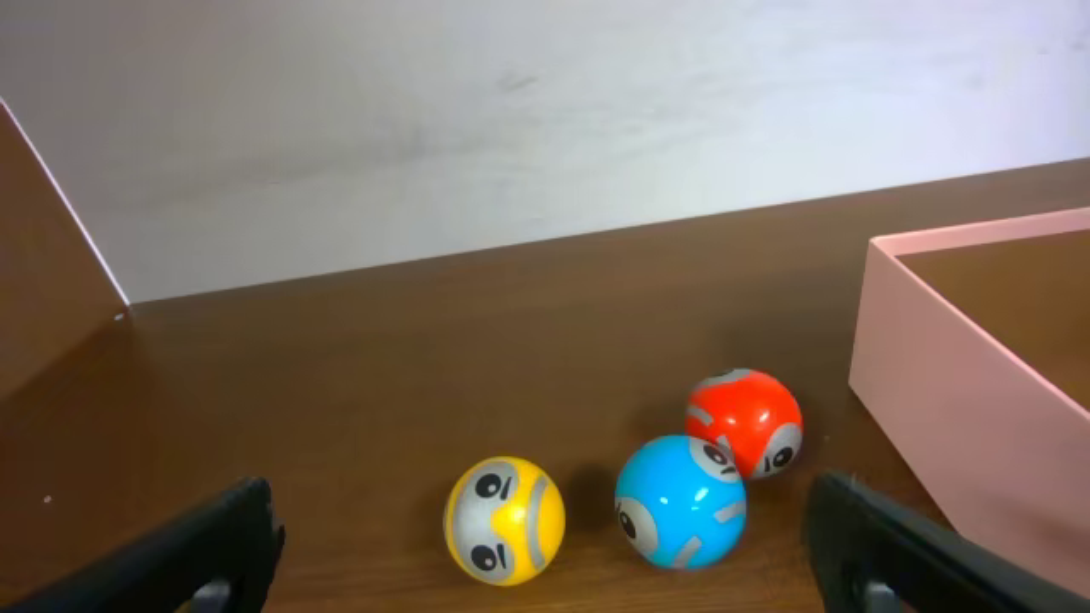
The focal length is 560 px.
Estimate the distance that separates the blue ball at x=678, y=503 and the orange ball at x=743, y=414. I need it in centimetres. ~6 cm
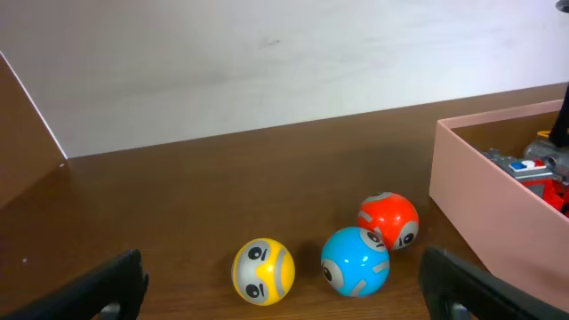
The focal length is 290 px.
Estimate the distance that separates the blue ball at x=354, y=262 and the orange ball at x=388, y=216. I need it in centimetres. ~6 cm
